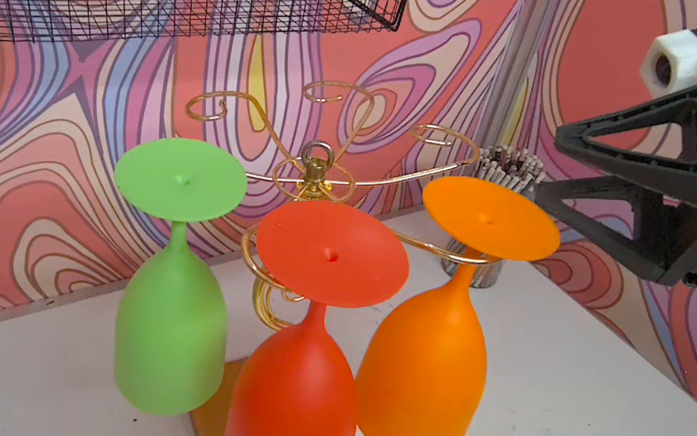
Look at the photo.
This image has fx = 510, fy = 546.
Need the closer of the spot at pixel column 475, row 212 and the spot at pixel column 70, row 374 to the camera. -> the spot at pixel column 475, row 212
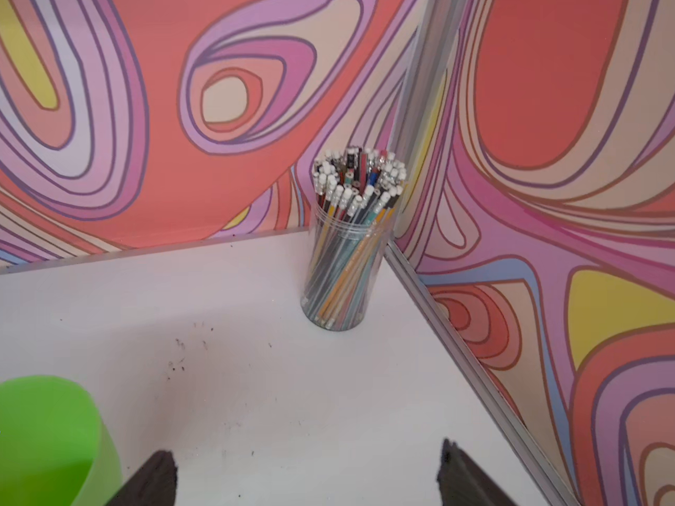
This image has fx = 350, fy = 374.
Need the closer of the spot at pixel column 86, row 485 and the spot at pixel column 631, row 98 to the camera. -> the spot at pixel column 86, row 485
